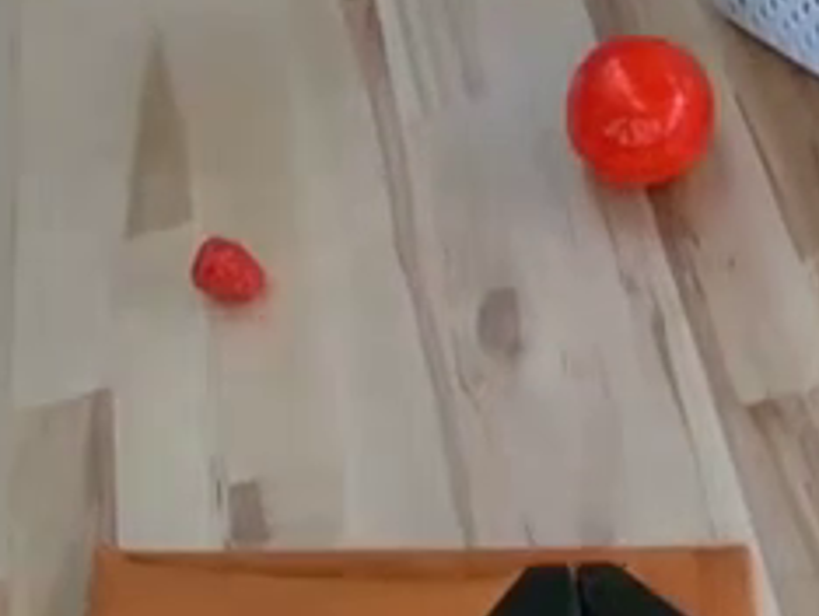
**Does dragging the red tomato-like ball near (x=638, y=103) rightward take it away from the middle of the image?**
yes

**Turning the picture 90 degrees clockwise into portrait, which half would hold the red tomato-like ball, the top or bottom?**
bottom

